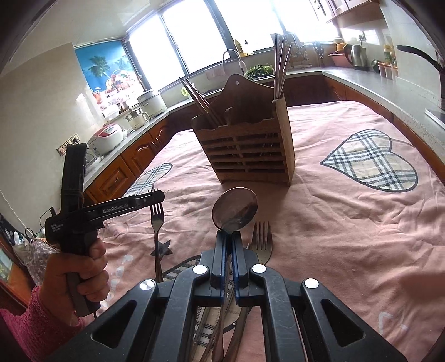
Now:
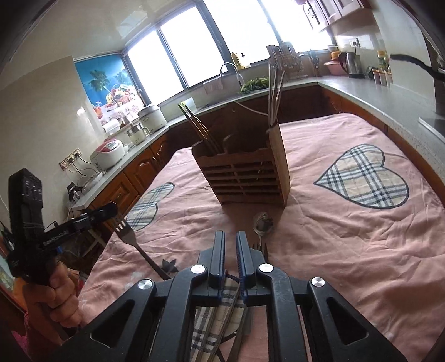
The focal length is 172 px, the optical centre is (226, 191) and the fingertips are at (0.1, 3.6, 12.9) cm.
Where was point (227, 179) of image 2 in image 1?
[228, 153]
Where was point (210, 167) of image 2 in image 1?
[211, 141]
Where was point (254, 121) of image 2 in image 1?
[259, 93]
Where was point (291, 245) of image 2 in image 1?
[298, 226]
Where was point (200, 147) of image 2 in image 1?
[200, 120]
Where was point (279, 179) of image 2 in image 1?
[285, 154]
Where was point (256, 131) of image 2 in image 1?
[260, 103]
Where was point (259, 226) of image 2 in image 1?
[262, 204]
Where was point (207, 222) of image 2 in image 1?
[205, 201]
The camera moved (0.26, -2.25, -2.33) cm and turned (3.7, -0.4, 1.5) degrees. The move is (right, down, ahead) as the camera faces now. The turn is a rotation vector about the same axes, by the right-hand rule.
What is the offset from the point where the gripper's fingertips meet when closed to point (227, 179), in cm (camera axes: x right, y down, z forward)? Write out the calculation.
In image 1: (228, 153)
Lens distortion: small
Corrected for the turn = (228, 153) rotated by (-3.7, 0.4, -1.5) degrees = (228, 164)
Shift in y = 164 − 179 = -15 px
Pixels from centre = 164 − 191 = -27 px
Depth = (focal length × move down − pixels from centre × move ahead) ÷ shift = (172 × (-2.25) − (-27) × (-2.33)) ÷ (-15) = (-387 − 62.91) ÷ (-15) = -449.91 ÷ (-15) = 30.0 cm
Right of the camera = (x − centre x) × depth ÷ focal length = (227 − 226) × 30.0 ÷ 172 = 0.2 cm
Down from the camera = (y − centre y) × depth ÷ focal length = (179 − 191) × 30.0 ÷ 172 = -2.1 cm
Offset = (right, down, depth) − fingertips = (0.2, -2.1, 30.0) − (0.1, 3.6, 12.9) = (0.1, -5.7, 17.1) cm
Between the fingers? no
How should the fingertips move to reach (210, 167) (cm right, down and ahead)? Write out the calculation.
In image 1: (211, 141)
Lens distortion: too large to triangulate
Estimated depth ≈ 30.8 cm
Right of the camera = (x − centre x) × depth ÷ focal length = (210 − 226) × 30.8 ÷ 172 = -2.9 cm
Down from the camera = (y − centre y) × depth ÷ focal length = (167 − 191) × 30.8 ÷ 172 = -4.3 cm
Offset = (right, down, depth) − fingertips = (-2.9, -4.3, 30.8) − (0.1, 3.6, 12.9) = (-3.0, -7.9, 17.9) cm
Between the fingers? no
